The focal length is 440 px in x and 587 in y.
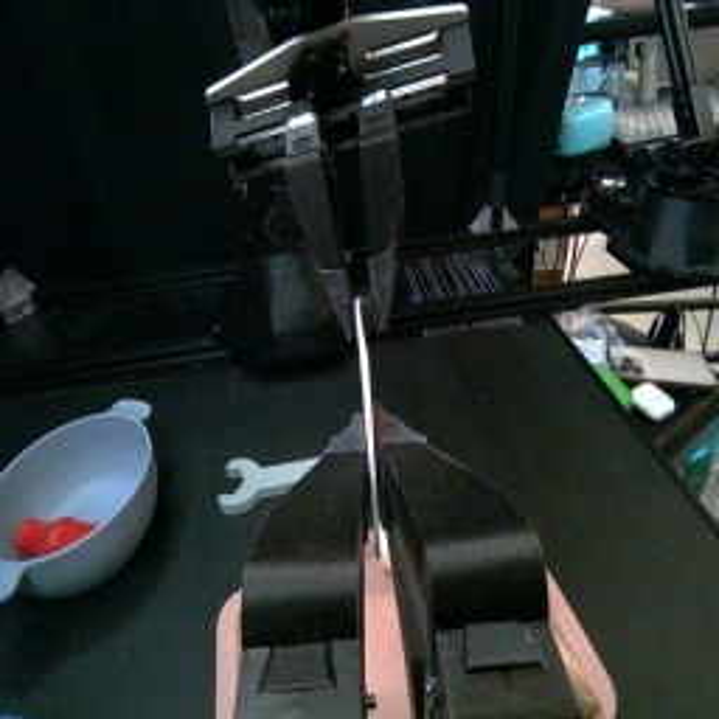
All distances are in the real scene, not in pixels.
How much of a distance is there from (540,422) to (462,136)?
42.2 centimetres

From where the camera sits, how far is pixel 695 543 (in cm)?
34.9

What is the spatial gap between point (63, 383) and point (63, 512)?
20.9 centimetres

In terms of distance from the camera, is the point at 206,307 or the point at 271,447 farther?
the point at 206,307

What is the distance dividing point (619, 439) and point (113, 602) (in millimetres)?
463

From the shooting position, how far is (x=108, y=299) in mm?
689

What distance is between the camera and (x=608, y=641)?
0.30 metres

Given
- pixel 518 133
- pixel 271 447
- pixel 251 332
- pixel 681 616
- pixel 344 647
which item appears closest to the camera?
pixel 344 647

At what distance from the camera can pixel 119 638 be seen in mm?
323

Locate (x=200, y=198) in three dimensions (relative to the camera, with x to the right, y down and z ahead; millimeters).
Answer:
(-254, -196, 699)

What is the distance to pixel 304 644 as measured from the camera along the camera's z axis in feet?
0.23

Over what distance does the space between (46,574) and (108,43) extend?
1.782ft

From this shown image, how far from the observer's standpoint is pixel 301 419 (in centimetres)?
47.4

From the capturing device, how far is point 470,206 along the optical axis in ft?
2.54

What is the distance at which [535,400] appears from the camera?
0.48 m

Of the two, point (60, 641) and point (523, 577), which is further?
point (60, 641)

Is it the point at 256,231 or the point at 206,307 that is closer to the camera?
the point at 256,231

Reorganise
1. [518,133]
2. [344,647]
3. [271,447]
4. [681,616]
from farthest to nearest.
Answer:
[518,133], [271,447], [681,616], [344,647]

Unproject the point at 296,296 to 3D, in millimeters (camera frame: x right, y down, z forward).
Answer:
(-77, -60, 533)

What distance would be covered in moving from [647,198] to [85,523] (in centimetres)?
78.1

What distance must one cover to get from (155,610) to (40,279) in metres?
0.58

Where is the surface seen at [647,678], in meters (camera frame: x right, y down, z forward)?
(0.188, 0.156, 0.286)

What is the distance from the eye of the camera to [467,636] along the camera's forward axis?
0.232 ft
